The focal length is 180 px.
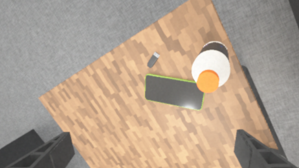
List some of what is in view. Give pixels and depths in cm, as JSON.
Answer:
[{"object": "plug", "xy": [152, 59], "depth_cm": 45.5}, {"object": "bottle", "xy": [211, 63], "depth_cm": 26.4}, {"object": "phone", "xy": [173, 92], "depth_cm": 46.6}]

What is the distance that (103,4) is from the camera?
137.1cm

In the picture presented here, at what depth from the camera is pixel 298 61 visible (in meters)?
1.032

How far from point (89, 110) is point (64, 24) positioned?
1.191 m

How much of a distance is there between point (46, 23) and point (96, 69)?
4.437 feet

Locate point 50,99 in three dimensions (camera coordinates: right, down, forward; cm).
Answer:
(-33.1, 5.3, 65.1)

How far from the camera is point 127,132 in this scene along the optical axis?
1.909 ft

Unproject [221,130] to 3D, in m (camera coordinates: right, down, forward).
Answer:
(0.191, 0.124, 0.463)

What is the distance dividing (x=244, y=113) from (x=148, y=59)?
27.3 centimetres

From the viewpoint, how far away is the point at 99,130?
62.3cm

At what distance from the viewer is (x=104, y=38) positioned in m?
1.465

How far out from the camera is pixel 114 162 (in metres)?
0.654

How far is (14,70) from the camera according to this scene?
1955 millimetres

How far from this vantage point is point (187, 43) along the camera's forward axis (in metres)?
0.420
